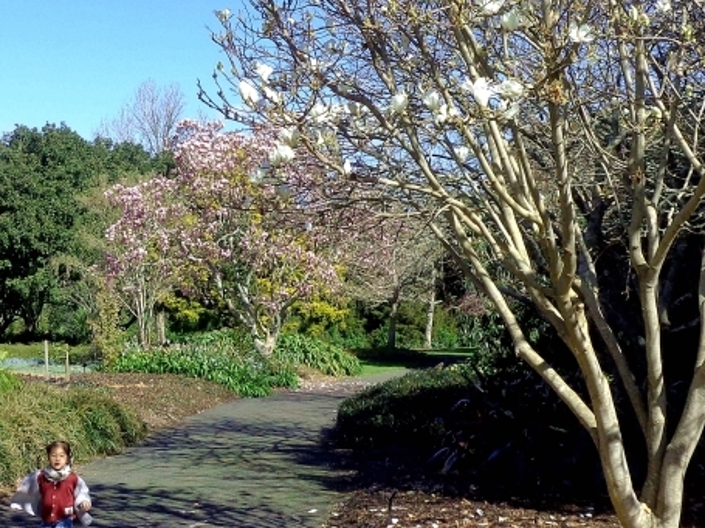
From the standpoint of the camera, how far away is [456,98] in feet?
18.5

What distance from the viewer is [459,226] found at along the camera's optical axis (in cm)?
610

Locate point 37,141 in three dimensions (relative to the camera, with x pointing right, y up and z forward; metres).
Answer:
(-12.13, 4.71, 40.85)

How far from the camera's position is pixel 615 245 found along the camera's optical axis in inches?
394

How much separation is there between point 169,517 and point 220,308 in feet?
62.9

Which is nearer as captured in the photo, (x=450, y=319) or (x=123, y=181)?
(x=123, y=181)

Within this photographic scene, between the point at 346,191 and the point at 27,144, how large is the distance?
122 feet

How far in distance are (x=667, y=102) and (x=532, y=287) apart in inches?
45.5

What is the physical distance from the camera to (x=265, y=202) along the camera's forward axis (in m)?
6.45

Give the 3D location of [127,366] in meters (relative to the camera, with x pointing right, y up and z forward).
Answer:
(-4.83, -2.19, 23.09)

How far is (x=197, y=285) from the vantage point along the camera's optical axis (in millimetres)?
26532

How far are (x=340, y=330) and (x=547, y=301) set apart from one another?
27.5 metres

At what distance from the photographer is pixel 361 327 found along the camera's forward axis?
116 ft

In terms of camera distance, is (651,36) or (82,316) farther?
(82,316)

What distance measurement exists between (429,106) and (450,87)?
2.71 ft

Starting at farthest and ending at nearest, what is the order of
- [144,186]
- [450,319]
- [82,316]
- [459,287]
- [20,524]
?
1. [450,319]
2. [82,316]
3. [144,186]
4. [459,287]
5. [20,524]

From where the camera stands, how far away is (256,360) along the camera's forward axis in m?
25.2

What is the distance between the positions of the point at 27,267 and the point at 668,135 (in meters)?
35.9

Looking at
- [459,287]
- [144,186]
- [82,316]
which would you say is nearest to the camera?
[459,287]

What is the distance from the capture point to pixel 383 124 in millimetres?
5333

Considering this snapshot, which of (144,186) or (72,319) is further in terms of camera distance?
(72,319)

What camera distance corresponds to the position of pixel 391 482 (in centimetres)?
1101

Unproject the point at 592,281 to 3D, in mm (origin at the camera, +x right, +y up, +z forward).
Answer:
(1343, -91, 6260)
